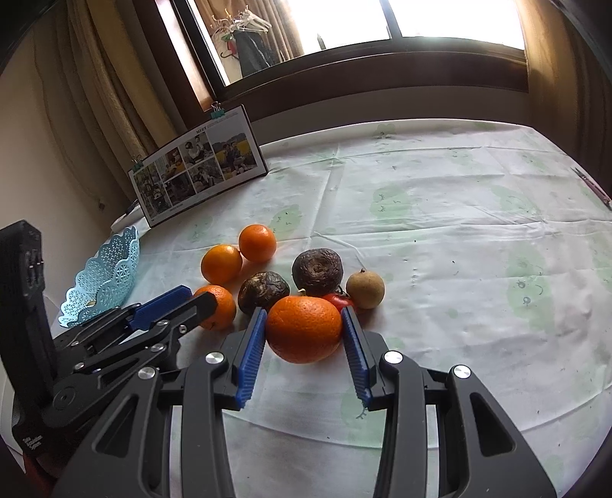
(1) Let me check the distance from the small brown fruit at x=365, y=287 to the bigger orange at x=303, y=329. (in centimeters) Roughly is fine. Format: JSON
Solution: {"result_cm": 6}
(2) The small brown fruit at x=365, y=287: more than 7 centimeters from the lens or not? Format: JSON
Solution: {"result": true}
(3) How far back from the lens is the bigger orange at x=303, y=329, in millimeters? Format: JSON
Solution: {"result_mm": 101}
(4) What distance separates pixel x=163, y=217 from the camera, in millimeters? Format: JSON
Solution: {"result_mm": 433}
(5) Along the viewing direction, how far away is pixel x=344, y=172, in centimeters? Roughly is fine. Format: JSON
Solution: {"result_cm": 31}
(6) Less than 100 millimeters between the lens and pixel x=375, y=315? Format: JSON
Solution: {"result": false}
